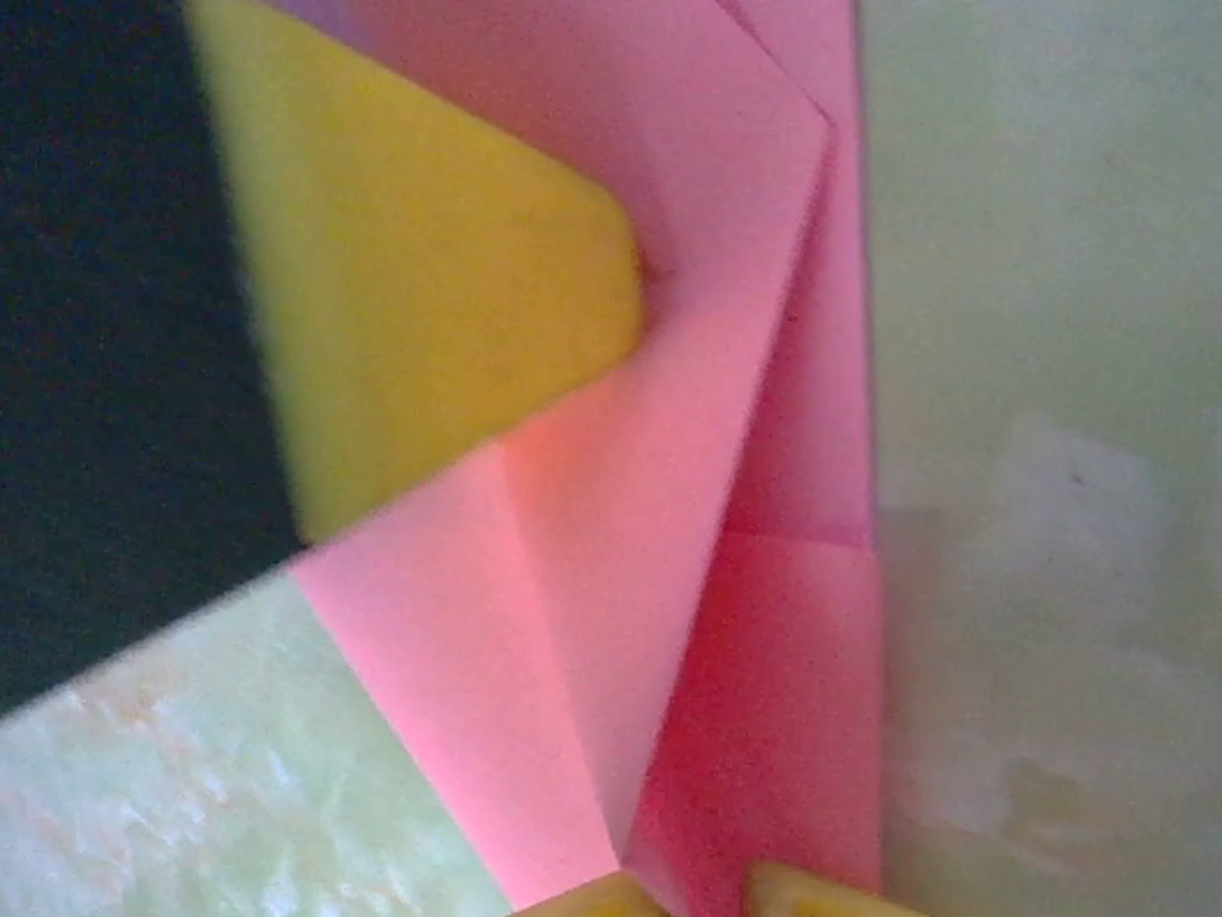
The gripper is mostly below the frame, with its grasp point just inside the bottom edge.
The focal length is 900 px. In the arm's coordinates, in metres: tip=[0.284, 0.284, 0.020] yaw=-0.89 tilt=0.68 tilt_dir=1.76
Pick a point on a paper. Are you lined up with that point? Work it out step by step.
Paper: pixel (611, 624)
Going straight down, the gripper lands at: (718, 901)
Gap right in the image ~ -0.016 m
Gap up in the image ~ 0.027 m
Image right, in the arm's axes = (cos(yaw), sin(yaw)) = (cos(-0.89), sin(-0.89)) = (0.629, -0.777)
Image up, in the arm's axes = (-sin(yaw), cos(yaw)) = (0.777, 0.629)
Move = gap right * image right + gap up * image up = -0.016 * (0.629, -0.777) + 0.027 * (0.777, 0.629) = (0.011, 0.029) m
Target = tip + move = (0.284, 0.284) + (0.011, 0.029) = (0.295, 0.313) m
Distance to move = sqrt(0.011**2 + 0.029**2) = 0.031 m
Lined up (within 0.02 m)? 0.031 >= 0.02, so no
